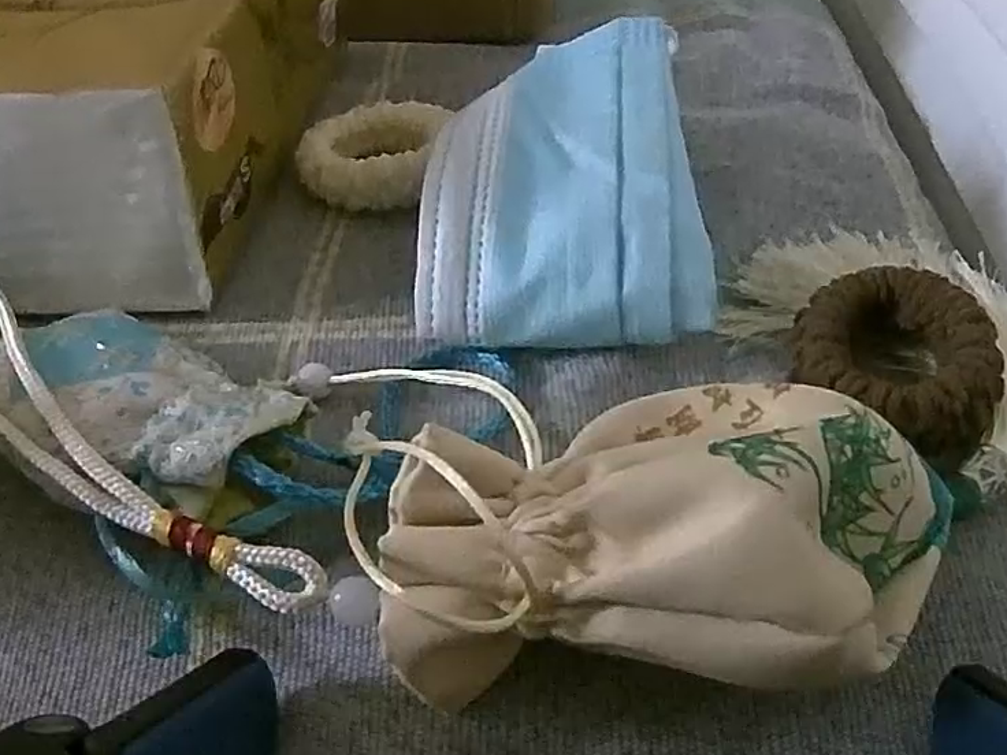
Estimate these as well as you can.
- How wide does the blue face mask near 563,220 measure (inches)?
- Close to 2.2 inches.
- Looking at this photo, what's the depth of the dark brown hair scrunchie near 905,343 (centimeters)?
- The dark brown hair scrunchie near 905,343 sits about 20.0 centimeters away.
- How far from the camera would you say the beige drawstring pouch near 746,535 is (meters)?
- I'd estimate 0.124 meters.
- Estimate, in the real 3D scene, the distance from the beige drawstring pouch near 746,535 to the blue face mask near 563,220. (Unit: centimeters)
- Estimated: 9.8 centimeters.
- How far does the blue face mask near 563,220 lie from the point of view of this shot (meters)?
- Roughly 0.202 meters from the viewpoint.
